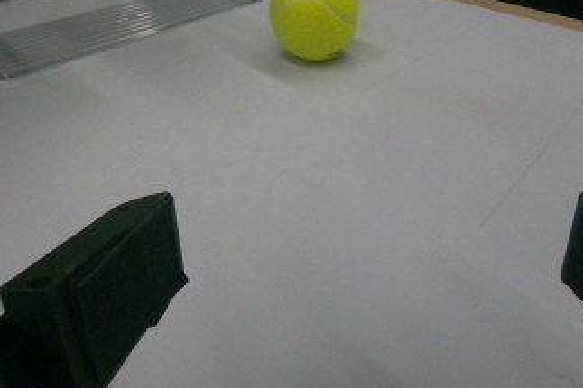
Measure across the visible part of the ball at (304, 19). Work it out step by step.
True size ≈ 6.3 cm
Edge pixels: (269, 19), (358, 19)
Size in the image = 358 − 269 = 89 px
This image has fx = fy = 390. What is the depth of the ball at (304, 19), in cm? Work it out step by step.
Distance from the camera = focal length × true size / size in the image = 390 × 6.3 / 89 = 27.6 cm
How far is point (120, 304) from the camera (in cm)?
6.7
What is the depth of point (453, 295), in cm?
15.3
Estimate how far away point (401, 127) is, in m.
0.239
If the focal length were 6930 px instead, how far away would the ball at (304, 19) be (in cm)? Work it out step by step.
Distance from the camera = focal length × true size / size in the image = 6930 × 6.3 / 89 = 490.6 cm
